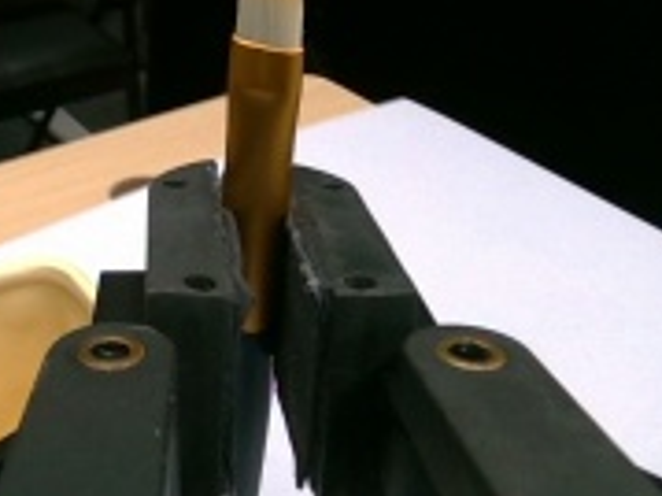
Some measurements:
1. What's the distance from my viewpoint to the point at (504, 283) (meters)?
About 0.491 m.
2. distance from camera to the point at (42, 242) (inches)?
Maybe 17.2 in.
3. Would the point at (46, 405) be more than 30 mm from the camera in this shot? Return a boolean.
true
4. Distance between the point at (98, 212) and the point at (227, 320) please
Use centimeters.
Close to 40.9 cm.
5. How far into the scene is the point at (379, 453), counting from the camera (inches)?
Somewhere near 3.5 in.
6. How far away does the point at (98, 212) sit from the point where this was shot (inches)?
I'd say 18.4 in.
